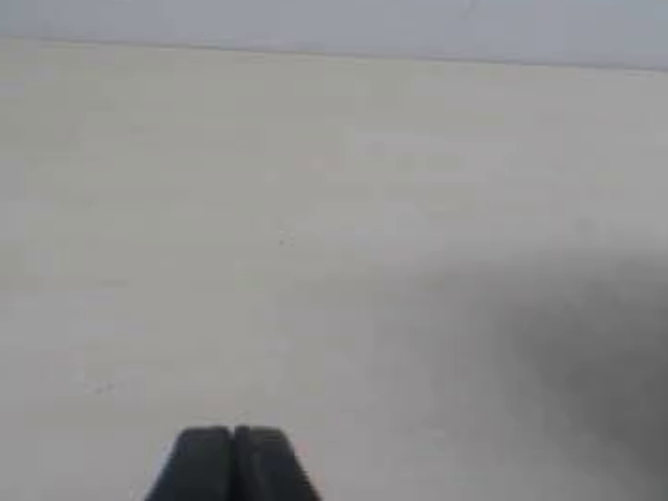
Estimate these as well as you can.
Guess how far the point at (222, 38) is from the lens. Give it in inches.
26.6 inches

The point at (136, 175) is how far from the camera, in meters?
0.503 meters

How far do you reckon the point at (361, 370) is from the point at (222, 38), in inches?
14.1 inches

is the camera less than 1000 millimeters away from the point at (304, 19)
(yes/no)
yes

